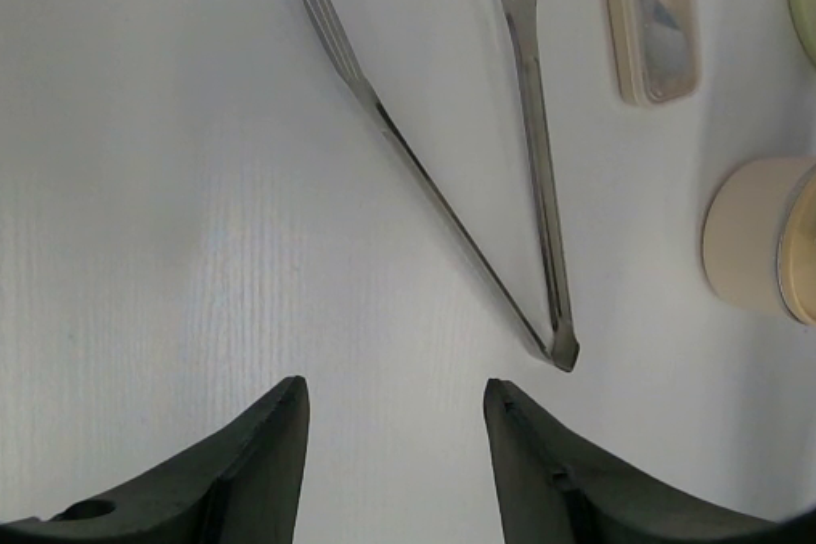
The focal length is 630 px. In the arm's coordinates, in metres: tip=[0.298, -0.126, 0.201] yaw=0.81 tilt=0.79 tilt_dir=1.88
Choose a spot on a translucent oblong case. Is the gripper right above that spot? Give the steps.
Translucent oblong case: at (649, 12)
Going straight down, the gripper lands at: (241, 284)
Error right in the image ≈ 0.239 m
Error up in the image ≈ 0.155 m
Image right, in the arm's axes = (cos(yaw), sin(yaw)) = (cos(0.81), sin(0.81)) = (0.689, 0.724)
Image up, in the arm's axes = (-sin(yaw), cos(yaw)) = (-0.724, 0.689)
Move = error right × image right + error up × image up = 0.239 × (0.689, 0.724) + 0.155 × (-0.724, 0.689) = (0.052, 0.280) m
New position = tip + move = (0.298, -0.126) + (0.052, 0.280) = (0.350, 0.154) m
Length of the move = √(0.052² + 0.280²) = 0.285 m
Lined up (within 0.02 m)? 0.285 ≥ 0.02, so no
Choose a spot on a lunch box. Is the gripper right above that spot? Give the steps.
Lunch box: at (792, 236)
Going straight down, the gripper lands at: (241, 284)
Error right in the image ≈ 0.327 m
Error up in the image ≈ 0.023 m
Image right, in the arm's axes = (cos(yaw), sin(yaw)) = (cos(0.81), sin(0.81)) = (0.689, 0.724)
Image up, in the arm's axes = (-sin(yaw), cos(yaw)) = (-0.724, 0.689)
Move = error right × image right + error up × image up = 0.327 × (0.689, 0.724) + 0.023 × (-0.724, 0.689) = (0.209, 0.253) m
New position = tip + move = (0.298, -0.126) + (0.209, 0.253) = (0.507, 0.127) m
Length of the move = √(0.209² + 0.253²) = 0.328 m
Lined up (within 0.02 m)? 0.328 ≥ 0.02, so no
